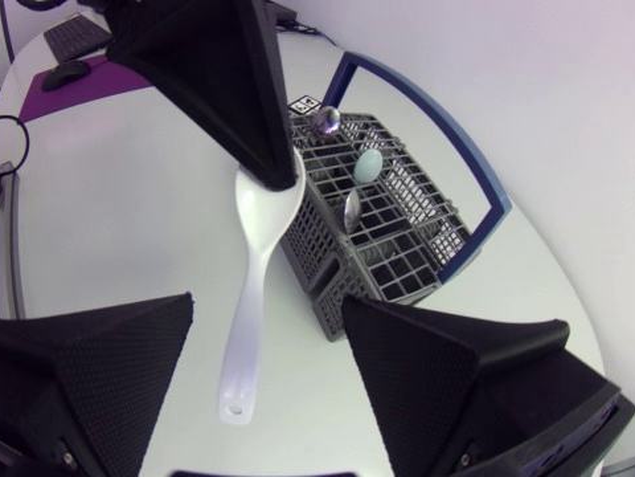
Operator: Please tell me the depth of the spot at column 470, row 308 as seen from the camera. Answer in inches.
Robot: Looks like 15.4 inches.
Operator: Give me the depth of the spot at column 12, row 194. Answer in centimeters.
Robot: Looks like 24.4 centimeters.
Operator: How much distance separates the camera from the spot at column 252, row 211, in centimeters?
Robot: About 10.8 centimeters.
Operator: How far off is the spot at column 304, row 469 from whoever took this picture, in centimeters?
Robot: Roughly 22.7 centimeters.
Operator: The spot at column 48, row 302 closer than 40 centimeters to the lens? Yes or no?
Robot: yes
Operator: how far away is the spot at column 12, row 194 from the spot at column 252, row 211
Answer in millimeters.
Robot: Approximately 408 millimeters.
